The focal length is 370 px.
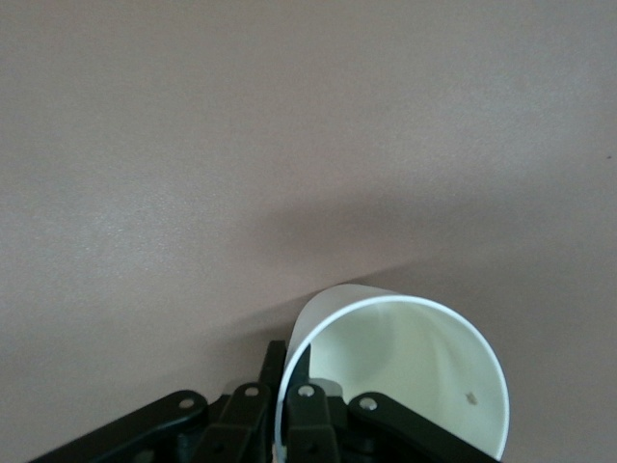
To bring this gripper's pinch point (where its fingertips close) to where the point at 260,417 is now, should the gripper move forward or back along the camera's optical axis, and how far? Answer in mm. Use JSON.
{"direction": "back", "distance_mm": 59}

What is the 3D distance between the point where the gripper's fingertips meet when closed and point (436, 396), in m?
0.066

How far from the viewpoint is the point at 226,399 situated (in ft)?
0.401

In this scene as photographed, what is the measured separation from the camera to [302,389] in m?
0.121

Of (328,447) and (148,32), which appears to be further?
(148,32)

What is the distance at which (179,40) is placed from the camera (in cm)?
19.1

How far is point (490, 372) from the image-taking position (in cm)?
13.2

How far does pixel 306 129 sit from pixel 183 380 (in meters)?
0.146

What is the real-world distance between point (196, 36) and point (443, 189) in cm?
15.4

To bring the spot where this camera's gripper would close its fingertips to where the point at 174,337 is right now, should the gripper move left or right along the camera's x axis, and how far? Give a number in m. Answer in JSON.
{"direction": "left", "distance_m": 0.061}

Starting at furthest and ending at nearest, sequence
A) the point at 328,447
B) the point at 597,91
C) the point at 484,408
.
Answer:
the point at 597,91 > the point at 484,408 > the point at 328,447

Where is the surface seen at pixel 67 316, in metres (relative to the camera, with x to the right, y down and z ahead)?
(-0.125, 0.041, 0.189)

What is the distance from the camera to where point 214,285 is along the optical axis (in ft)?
0.639

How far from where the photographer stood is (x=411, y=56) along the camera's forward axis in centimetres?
20.1

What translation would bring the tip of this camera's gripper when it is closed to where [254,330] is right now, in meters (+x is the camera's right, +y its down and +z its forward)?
(-0.020, -0.012, 0.033)

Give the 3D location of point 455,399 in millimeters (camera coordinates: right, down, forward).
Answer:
(59, 67, 152)

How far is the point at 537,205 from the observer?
20.9 centimetres

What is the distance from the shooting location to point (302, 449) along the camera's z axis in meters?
0.085

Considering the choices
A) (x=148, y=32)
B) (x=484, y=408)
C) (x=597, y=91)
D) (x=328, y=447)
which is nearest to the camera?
(x=328, y=447)

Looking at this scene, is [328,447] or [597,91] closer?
[328,447]

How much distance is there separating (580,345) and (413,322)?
0.108 meters

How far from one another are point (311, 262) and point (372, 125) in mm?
80

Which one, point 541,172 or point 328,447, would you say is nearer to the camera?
point 328,447

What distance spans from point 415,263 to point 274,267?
7.6 centimetres

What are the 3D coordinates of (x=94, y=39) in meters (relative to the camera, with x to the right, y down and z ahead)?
(-0.110, -0.099, 0.187)

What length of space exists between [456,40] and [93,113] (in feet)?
0.641

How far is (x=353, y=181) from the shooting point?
20.0 centimetres
